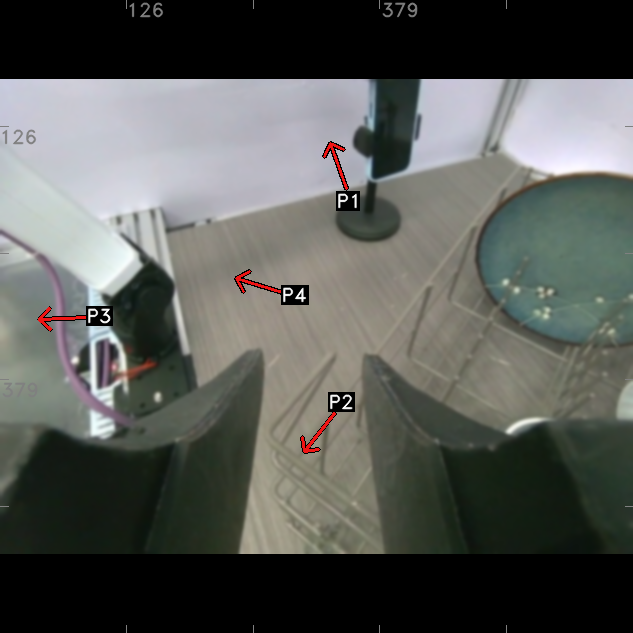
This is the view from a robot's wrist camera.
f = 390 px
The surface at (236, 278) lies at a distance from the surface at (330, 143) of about 34.5 cm.
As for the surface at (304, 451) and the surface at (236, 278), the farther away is the surface at (236, 278).
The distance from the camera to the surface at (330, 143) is 74.5 cm.
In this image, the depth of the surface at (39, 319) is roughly 55.3 cm.
